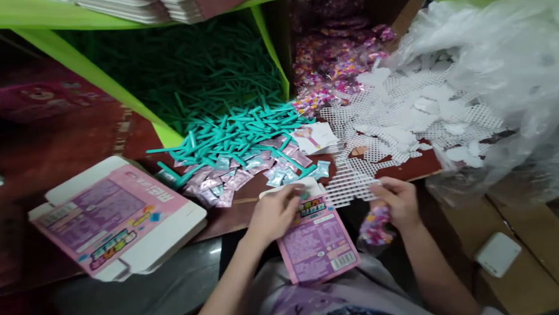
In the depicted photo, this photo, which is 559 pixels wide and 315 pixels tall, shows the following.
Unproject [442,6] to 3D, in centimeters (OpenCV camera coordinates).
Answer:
(36.7, -45.3, 30.8)

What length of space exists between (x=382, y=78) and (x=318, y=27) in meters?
0.368

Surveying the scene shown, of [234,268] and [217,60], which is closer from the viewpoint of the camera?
[234,268]

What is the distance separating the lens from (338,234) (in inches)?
15.80

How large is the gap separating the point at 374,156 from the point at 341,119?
0.162 metres

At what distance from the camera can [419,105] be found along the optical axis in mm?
430

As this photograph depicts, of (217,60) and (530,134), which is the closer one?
(530,134)

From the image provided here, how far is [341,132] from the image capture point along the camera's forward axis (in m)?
0.507

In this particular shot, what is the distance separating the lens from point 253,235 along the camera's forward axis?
34.2 cm

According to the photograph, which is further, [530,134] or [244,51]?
[244,51]

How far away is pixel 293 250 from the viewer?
0.403m

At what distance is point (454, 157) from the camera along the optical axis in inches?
17.46

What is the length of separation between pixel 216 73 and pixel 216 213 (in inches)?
20.35

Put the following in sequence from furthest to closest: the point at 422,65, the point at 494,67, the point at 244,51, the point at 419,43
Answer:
the point at 244,51 → the point at 422,65 → the point at 419,43 → the point at 494,67

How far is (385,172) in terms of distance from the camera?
451mm

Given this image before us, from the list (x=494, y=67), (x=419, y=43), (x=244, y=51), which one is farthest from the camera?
(x=244, y=51)

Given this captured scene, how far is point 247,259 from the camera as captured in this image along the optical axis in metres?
0.335

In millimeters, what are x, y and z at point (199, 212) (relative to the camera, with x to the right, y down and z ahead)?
(-142, 133, 438)

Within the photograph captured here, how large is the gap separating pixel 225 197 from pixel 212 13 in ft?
1.455

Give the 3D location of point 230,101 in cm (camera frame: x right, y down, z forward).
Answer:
(-14.4, -22.7, 60.1)

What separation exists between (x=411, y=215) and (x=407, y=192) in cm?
4.0

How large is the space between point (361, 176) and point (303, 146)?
191mm

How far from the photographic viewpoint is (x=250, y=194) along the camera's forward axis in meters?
0.490
